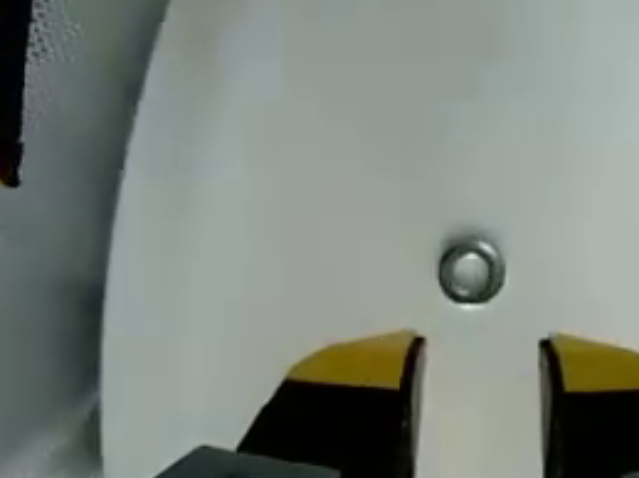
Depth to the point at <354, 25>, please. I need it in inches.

6.3

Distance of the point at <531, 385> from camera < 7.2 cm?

Nope.

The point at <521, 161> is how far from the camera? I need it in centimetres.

14.3

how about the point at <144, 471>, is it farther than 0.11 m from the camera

Yep.

